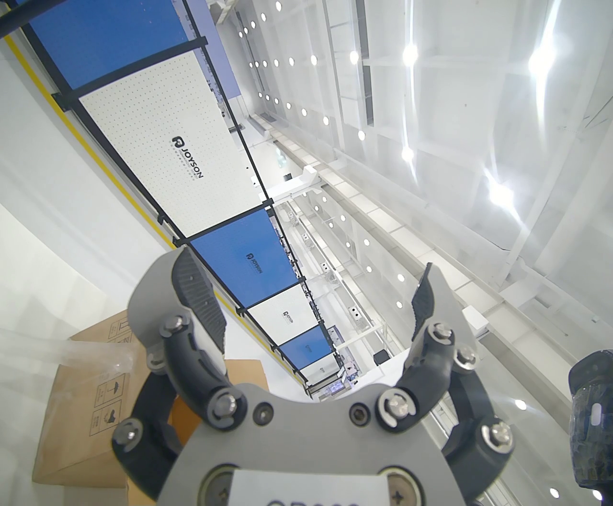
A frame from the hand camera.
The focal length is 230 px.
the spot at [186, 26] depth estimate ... 1.512 m
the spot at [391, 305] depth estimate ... 7.189 m
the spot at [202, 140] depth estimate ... 2.008 m
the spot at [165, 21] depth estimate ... 1.435 m
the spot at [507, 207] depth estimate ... 4.336 m
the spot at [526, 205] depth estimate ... 4.017 m
